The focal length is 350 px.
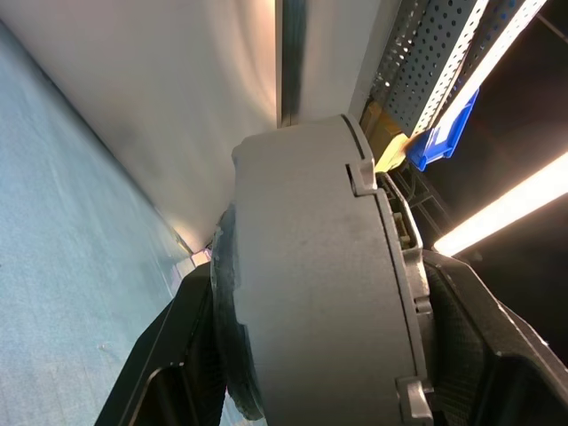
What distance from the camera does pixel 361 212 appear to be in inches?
2.81

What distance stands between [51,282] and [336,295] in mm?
300

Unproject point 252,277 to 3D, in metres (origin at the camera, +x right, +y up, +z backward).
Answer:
(-0.006, -0.011, -0.067)

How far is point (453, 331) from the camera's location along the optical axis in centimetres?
7.0

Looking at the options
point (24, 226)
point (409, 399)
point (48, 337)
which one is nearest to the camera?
point (409, 399)

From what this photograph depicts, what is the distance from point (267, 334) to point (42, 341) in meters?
0.249

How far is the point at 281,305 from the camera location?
6.6 centimetres

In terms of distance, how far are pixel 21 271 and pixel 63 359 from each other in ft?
0.236

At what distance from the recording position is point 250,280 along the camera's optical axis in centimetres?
6.7

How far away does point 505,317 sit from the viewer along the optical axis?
0.066 metres

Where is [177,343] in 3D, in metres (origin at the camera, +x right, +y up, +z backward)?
(-0.020, -0.024, -0.065)

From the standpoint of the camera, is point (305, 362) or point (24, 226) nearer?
point (305, 362)

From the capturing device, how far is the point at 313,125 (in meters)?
0.086

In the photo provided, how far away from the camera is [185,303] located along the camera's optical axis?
0.075m

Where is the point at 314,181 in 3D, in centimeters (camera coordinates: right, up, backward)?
(0.6, 0.8, -7.6)

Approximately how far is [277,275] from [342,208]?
19mm

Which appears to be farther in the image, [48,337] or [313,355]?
[48,337]

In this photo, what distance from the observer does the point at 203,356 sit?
0.231 ft

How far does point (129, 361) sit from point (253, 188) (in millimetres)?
41

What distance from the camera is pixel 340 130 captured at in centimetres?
8.3

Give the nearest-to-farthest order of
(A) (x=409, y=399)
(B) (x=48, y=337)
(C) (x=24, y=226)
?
(A) (x=409, y=399)
(B) (x=48, y=337)
(C) (x=24, y=226)

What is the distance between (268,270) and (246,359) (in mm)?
22
